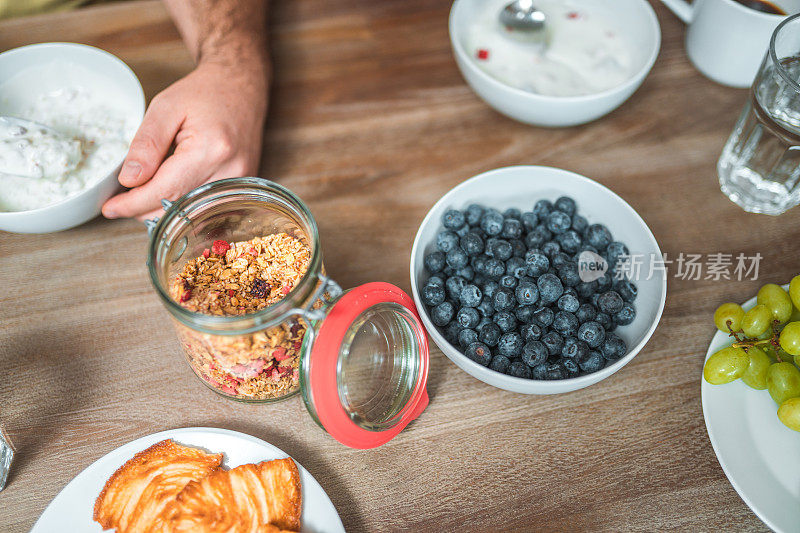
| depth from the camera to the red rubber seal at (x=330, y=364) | 431 millimetres. |
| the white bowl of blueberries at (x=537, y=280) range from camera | 517 millimetres. |
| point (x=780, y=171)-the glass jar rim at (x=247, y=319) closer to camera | The glass jar rim at (x=247, y=319). |
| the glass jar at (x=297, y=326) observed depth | 463 millimetres. |
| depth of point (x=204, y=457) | 470 millimetres. |
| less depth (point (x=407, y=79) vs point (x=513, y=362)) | Point (x=513, y=362). |
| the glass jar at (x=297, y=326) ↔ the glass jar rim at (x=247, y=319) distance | 50 millimetres. |
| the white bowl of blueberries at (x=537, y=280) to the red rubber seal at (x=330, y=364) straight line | 162 millimetres. |
